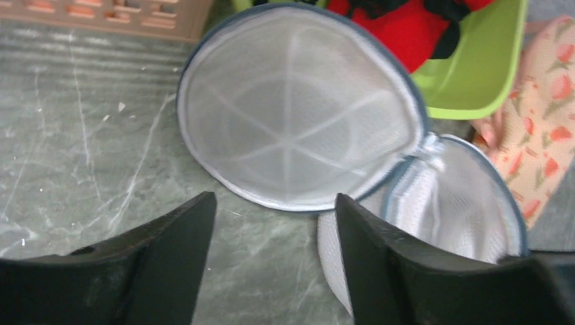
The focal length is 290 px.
[request] Does the laundry bag at (302,115) appear on the right-hand side relative to the gripper?
[reply] Yes
[request] How far to go forward till I'm level with the laundry bag at (302,115)? (in centimetres)
[reply] 5.9 centimetres more.
